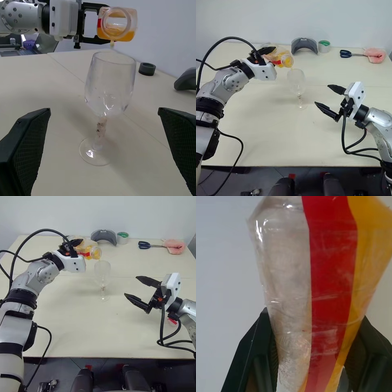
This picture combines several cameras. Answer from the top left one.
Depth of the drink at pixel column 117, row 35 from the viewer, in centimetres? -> Maybe 22.4 cm.
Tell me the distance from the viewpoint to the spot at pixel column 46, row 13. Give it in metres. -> I'd estimate 0.242 m.
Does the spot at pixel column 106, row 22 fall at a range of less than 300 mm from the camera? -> yep
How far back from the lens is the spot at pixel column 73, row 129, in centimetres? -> I'd estimate 31.7 cm.
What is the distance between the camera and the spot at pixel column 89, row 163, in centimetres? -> About 25.8 cm from the camera.
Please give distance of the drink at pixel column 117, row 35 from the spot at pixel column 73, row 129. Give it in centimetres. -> Estimated: 19.3 cm.
